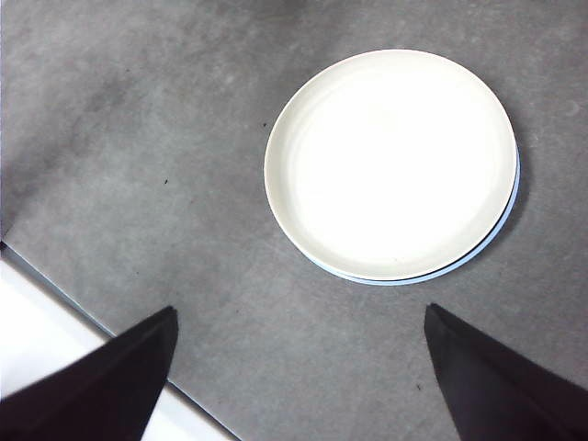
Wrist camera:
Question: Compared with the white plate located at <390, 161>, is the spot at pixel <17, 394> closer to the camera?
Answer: yes

